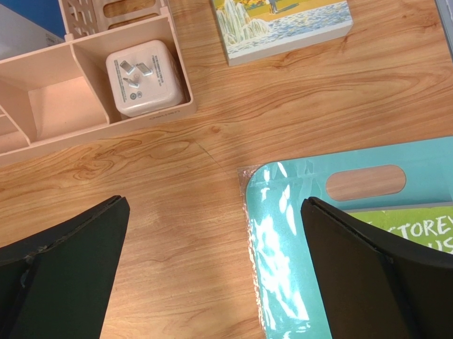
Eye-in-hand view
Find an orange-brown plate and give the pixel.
orange-brown plate not found

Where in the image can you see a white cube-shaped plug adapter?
column 144, row 77

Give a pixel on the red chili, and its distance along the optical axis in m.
not found

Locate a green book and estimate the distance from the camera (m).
column 425, row 230, 0.28 m

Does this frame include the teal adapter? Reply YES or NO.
NO

